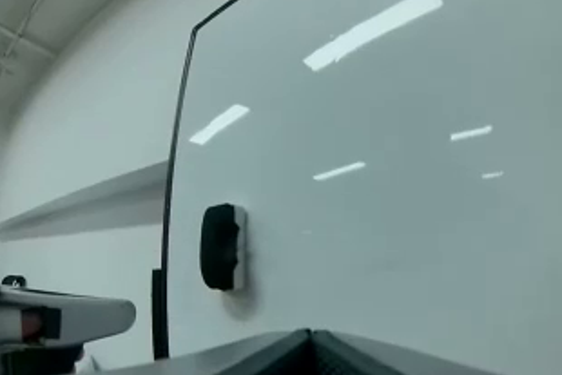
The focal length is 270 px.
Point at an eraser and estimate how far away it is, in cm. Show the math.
Pixel: (223, 247)
Opposite edges: (222, 290), (224, 203)
Size in pixels = sqrt((224 - 222)**2 + (290 - 203)**2) = 87 px
Real size ~ 11.1 cm
Depth = focal length * real size / size in pixels = 270 * 11.1 / 87 = 34.4 cm
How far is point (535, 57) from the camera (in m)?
0.210
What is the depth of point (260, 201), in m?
0.356
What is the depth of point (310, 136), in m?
0.333
